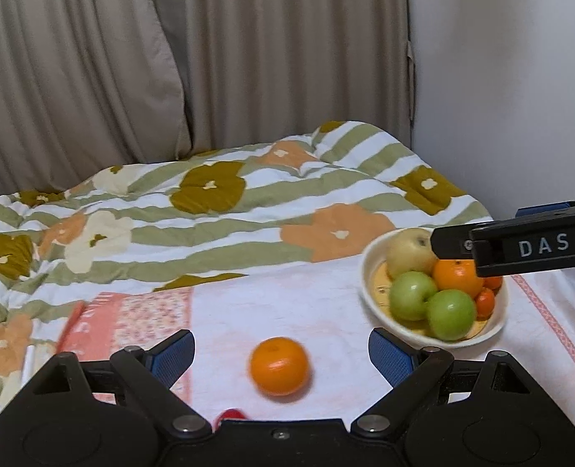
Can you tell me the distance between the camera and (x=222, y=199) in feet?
3.068

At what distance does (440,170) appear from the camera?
1286 millimetres

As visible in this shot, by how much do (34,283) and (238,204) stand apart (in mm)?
687

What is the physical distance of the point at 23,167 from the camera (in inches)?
44.03

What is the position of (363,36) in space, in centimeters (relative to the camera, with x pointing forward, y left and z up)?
(117.4, -33.8, 89.4)

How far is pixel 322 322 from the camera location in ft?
1.139

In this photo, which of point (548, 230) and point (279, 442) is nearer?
point (279, 442)

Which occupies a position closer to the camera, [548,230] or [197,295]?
[548,230]

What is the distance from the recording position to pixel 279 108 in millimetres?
1323

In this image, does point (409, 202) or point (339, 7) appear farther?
point (339, 7)

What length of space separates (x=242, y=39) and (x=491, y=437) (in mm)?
1376

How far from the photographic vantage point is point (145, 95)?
1029 millimetres

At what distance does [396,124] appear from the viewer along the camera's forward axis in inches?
55.31

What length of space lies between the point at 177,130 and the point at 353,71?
0.820 metres

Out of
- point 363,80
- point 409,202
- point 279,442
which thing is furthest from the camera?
point 363,80

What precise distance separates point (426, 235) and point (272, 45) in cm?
114.8

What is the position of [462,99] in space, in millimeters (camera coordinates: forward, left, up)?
(1001, -678, 540)

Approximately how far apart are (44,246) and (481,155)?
1.599 metres

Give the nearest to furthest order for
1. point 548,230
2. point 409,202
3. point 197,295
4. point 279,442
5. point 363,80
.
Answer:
point 279,442
point 548,230
point 197,295
point 409,202
point 363,80

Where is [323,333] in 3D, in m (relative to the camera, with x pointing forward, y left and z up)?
(0.334, -0.041, -0.110)

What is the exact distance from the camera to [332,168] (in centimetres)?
97.3

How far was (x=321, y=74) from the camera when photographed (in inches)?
49.74

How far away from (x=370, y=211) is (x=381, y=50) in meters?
0.912
